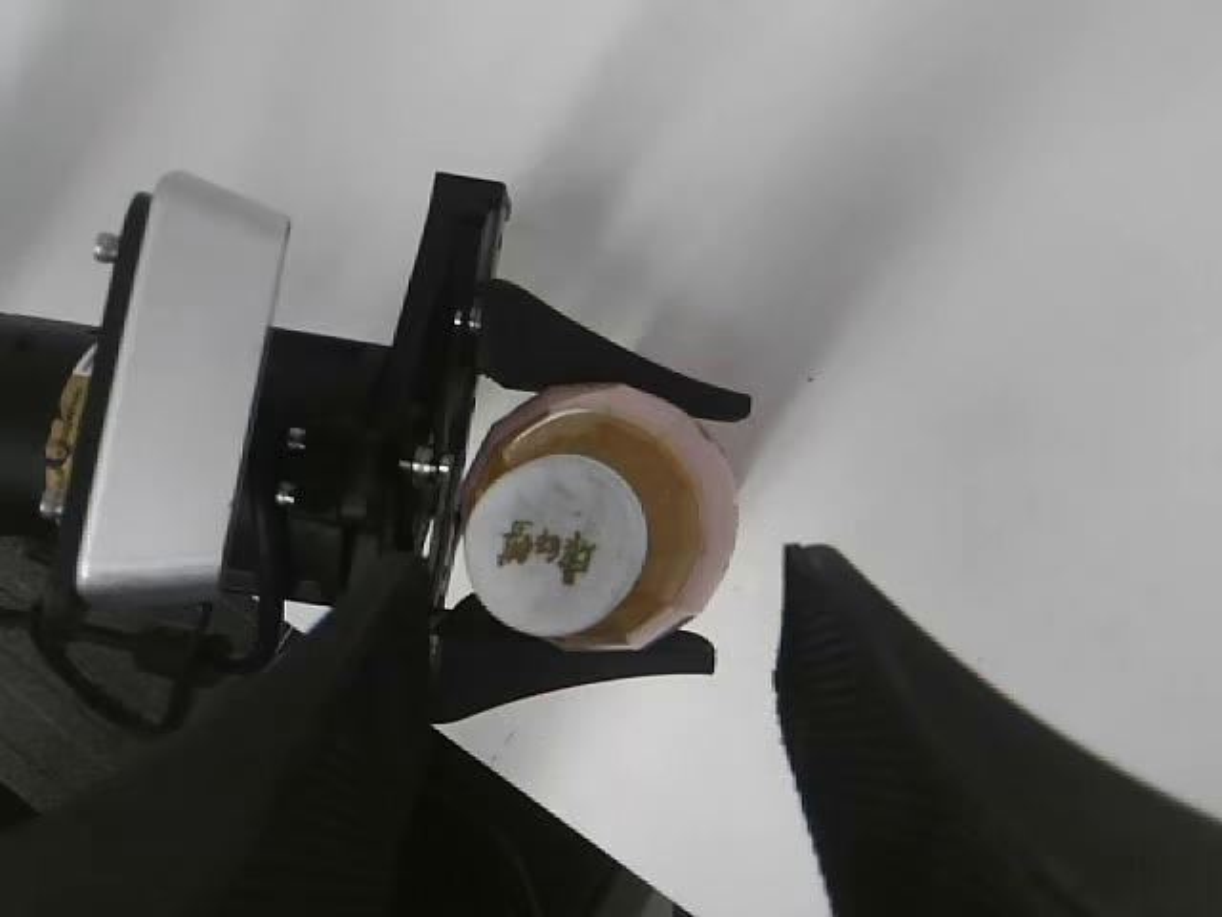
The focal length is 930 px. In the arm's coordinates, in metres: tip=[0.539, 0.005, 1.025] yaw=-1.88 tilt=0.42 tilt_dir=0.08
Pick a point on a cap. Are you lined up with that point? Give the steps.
Cap: at (558, 545)
Where the gripper would land: (640, 561)
Error right in the picture ≈ -0.014 m
Error up in the picture ≈ 0.003 m
Picture right, in the arm's axes = (cos(yaw), sin(yaw)) = (cos(-1.88), sin(-1.88)) = (-0.304, -0.953)
Picture up, in the arm's axes = (-sin(yaw), cos(yaw)) = (0.953, -0.304)
Move = error right × picture right + error up × picture up = -0.014 × (-0.304, -0.953) + 0.003 × (0.953, -0.304) = (0.007, 0.012) m
New position = tip + move = (0.539, 0.005) + (0.007, 0.012) = (0.546, 0.017) m
Length of the move = √(0.007² + 0.012²) = 0.014 m
Lined up (within 0.02 m)? 0.014 < 0.02, so yes
